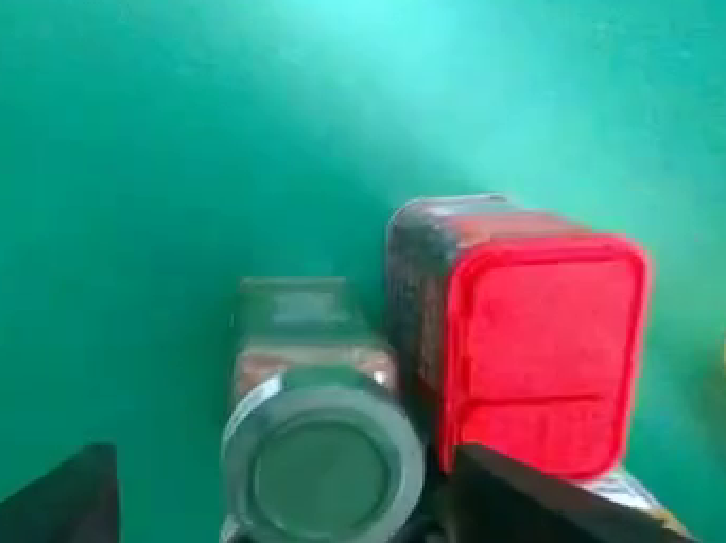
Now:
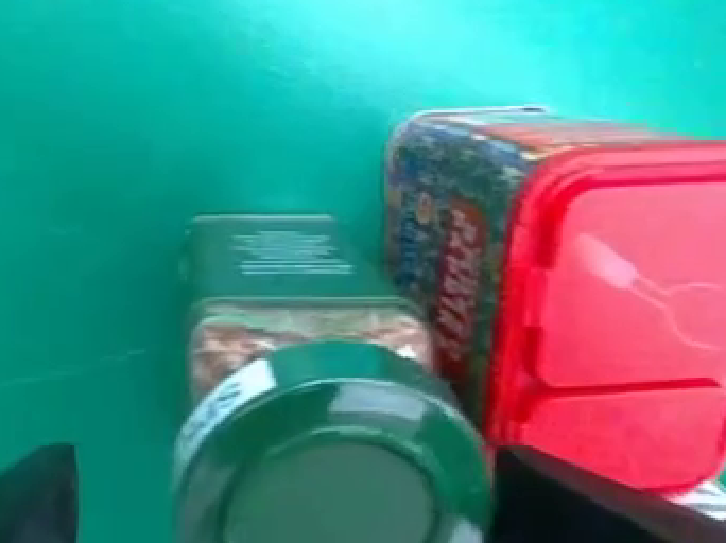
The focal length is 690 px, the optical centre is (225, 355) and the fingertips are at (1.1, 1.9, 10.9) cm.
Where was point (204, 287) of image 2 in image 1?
[245, 331]
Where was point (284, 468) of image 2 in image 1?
[288, 443]
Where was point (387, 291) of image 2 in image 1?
[368, 334]
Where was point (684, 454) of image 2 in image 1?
[586, 450]
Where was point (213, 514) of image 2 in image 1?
[245, 472]
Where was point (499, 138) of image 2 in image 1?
[447, 229]
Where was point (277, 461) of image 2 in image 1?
[283, 438]
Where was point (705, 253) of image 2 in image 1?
[581, 309]
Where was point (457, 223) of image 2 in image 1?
[427, 286]
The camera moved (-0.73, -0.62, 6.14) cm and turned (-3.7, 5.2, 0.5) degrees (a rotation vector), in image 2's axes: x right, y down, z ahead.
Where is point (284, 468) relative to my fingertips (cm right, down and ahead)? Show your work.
Same point in image 1: (288, 443)
Lens distortion: small
Corrected for the turn = (288, 443) rotated by (3.7, -5.2, -0.5) degrees = (226, 397)
Disparity in y = 397 - 468 = -71 px
Pixels from centre = 397 - 355 = 42 px
Depth = (focal length × move down - pixels from centre × move ahead) / disparity = (690 × (-0.62) - 42 × 6.14) / (-71) = (-427.8 - 257.88) / (-71) = -685.68 / (-71) = 9.7 cm
Right of the camera = (x - centre x) × depth / focal length = (284 - 225) × 9.7 / 690 = 0.8 cm
Down from the camera = (y - centre y) × depth / focal length = (468 - 355) × 9.7 / 690 = 1.6 cm
From the fingertips = (right, down, depth) - fingertips = (0.8, 1.6, 9.7) - (1.1, 1.9, 10.9) = (-0.3, -0.3, -1.2) cm
Between the fingers? yes
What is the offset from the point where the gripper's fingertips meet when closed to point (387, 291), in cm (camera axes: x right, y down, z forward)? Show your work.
Same point in image 1: (368, 334)
Lens distortion: small
Corrected for the turn = (368, 334) rotated by (3.7, -5.2, -0.5) degrees = (304, 289)
Disparity in x = 304 - 387 = -83 px
Pixels from centre = 304 - 225 = 79 px
Depth = (focal length × move right - pixels from centre × move ahead) / disparity = (690 × (-0.73) - 79 × 6.14) / (-83) = (-503.7 - 485.06) / (-83) = -988.76 / (-83) = 11.9 cm
Right of the camera = (x - centre x) × depth / focal length = (387 - 225) × 11.9 / 690 = 2.8 cm
Down from the camera = (y - centre y) × depth / focal length = (291 - 355) × 11.9 / 690 = -1.1 cm
From the fingertips = (right, down, depth) - fingertips = (2.8, -1.1, 11.9) - (1.1, 1.9, 10.9) = (1.7, -3.0, 1.0) cm
Between the fingers? no
